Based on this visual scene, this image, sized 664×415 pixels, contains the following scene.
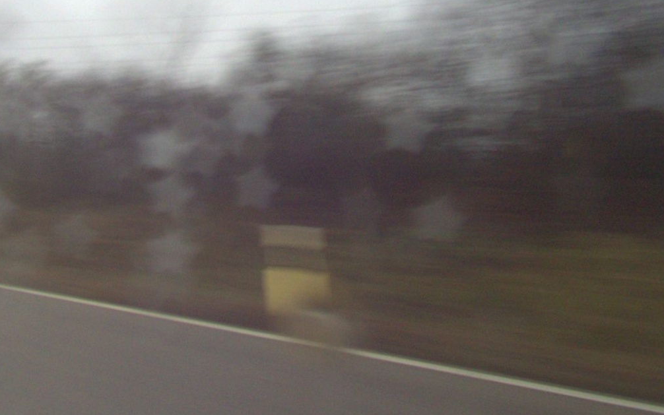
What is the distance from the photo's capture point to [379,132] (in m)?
11.5

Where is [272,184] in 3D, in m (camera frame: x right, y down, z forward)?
(-1.12, -0.41, 12.13)

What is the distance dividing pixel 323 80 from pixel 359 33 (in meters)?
1.53

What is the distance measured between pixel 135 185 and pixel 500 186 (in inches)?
298

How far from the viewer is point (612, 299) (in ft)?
25.6

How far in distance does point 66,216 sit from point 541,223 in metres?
9.88

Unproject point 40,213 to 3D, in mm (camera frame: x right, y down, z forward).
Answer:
(-6902, 172, 14772)

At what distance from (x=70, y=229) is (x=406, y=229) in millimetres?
7504

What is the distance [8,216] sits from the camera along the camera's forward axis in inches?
601

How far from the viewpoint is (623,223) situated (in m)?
8.92

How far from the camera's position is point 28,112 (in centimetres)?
1659

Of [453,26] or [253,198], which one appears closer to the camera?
[453,26]

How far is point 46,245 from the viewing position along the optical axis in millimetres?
13077

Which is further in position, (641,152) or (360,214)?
(360,214)

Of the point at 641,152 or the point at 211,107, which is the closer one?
the point at 641,152

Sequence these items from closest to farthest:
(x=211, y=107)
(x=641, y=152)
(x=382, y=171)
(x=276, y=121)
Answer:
(x=641, y=152) < (x=382, y=171) < (x=276, y=121) < (x=211, y=107)

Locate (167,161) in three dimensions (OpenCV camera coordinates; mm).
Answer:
(-3501, -935, 13656)

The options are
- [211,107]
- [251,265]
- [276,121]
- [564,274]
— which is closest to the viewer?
[564,274]

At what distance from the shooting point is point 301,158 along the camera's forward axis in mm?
11610

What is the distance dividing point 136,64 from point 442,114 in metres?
7.53

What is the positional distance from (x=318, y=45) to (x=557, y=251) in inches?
232

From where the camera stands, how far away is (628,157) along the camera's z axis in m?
9.08

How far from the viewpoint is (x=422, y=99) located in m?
11.1
